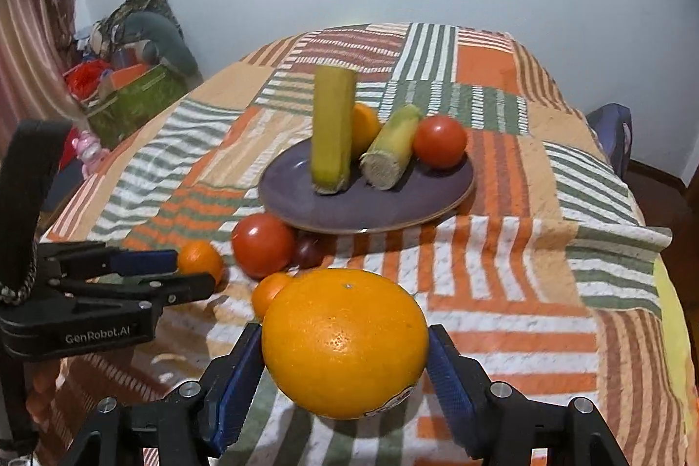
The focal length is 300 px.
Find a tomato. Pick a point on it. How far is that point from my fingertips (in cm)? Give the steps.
Where the fingertips would meet: at (345, 340), depth: about 12.9 cm
Tomato: at (263, 242), depth: about 19.9 cm
Ahead = object depth - fingertip depth = 19.9 - 12.9 = 7.0 cm
Right of the fingertips: about -5.5 cm
Down from the fingertips: about -4.6 cm
Straight-line distance = sqrt(ahead^2 + right^2 + down^2) = sqrt(7.0^2 + (-5.5)^2 + (-4.6)^2) = 10.0 cm
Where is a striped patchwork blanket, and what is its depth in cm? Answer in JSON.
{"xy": [539, 280], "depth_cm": 18.3}
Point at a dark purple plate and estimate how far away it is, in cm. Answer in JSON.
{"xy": [423, 194], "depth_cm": 23.7}
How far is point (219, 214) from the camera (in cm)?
27.4
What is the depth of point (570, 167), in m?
0.252
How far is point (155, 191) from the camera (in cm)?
32.6
